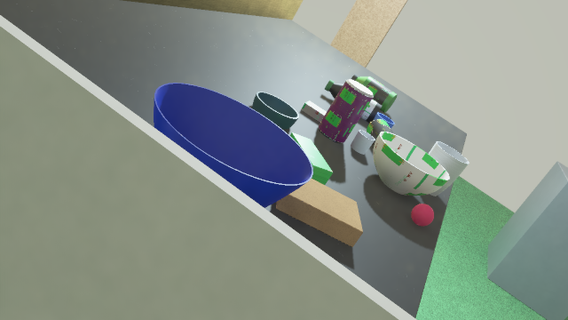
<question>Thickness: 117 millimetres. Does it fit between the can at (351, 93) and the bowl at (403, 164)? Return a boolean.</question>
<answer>false</answer>
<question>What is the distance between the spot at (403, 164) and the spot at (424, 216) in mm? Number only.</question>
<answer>107</answer>
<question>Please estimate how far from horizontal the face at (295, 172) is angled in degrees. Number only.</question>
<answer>66</answer>
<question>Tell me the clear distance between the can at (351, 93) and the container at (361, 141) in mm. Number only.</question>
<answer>16</answer>
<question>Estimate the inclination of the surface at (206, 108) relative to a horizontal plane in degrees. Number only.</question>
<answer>66</answer>
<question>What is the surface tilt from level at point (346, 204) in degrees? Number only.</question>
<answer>0</answer>
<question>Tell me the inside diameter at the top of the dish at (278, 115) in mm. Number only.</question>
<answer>88</answer>
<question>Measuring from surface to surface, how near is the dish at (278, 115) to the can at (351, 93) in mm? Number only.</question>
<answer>81</answer>
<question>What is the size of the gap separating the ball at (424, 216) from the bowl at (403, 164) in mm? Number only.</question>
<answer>47</answer>
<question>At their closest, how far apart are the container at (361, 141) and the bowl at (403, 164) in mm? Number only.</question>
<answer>33</answer>
